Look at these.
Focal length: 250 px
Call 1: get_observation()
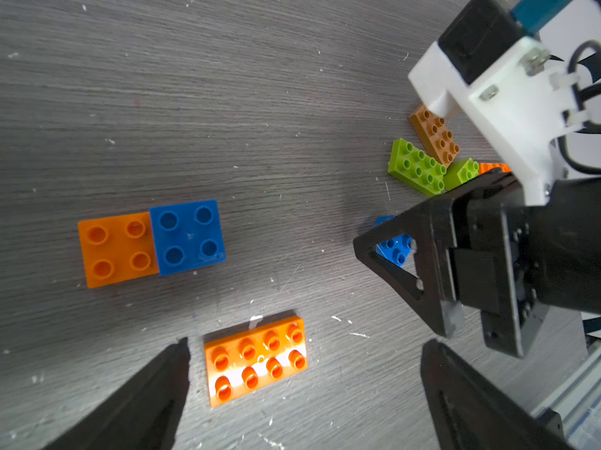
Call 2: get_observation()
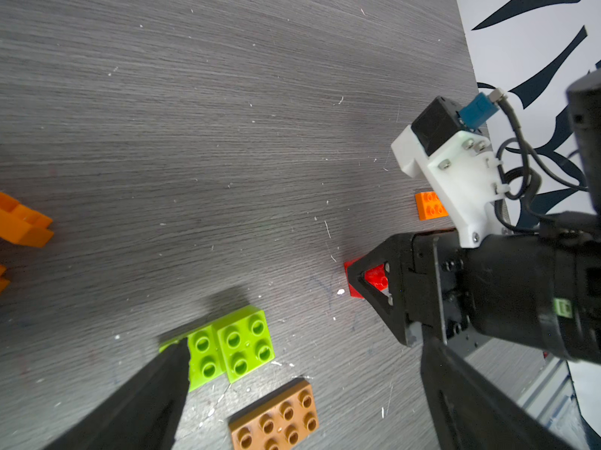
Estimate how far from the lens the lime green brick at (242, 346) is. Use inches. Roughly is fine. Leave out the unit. 6
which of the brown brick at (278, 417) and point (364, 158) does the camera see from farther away point (364, 158)
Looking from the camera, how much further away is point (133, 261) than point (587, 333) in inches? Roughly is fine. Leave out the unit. 2
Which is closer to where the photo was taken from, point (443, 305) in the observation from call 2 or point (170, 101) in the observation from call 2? point (443, 305) in the observation from call 2
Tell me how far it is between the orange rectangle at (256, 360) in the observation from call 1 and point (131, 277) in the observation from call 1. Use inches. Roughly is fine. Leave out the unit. 3
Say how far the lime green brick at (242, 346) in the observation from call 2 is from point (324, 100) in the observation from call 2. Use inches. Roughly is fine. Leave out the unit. 9
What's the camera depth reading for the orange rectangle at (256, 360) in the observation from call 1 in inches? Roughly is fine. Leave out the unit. 6
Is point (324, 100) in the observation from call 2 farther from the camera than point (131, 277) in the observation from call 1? Yes
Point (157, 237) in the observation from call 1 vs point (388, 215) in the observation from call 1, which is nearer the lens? point (157, 237) in the observation from call 1
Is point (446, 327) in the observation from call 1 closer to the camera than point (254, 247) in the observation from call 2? Yes
